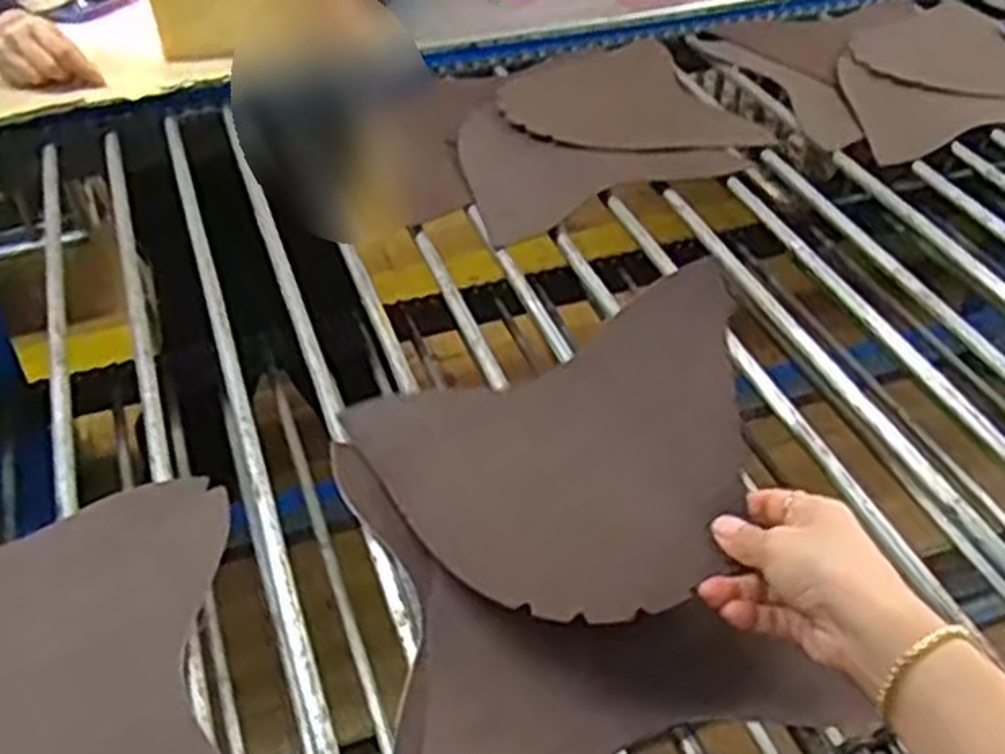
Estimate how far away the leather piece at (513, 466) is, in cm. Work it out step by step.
Edge pixels: (333, 467), (732, 297)
Actual size ~ 25.8 cm
Apparent size = sqrt((732 - 333)**2 + (467 - 297)**2) = 434 px
Focal length ~ 1040 px
Distance from the camera = focal length * actual size / apparent size = 1040 * 25.8 / 434 = 61.8 cm
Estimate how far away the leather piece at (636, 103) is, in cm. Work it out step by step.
Edge pixels: (497, 99), (775, 139)
Actual size ~ 27.9 cm
Apparent size = sqrt((775 - 497)**2 + (139 - 99)**2) = 281 px
Distance from the camera = focal length * actual size / apparent size = 1040 * 27.9 / 281 = 103.3 cm
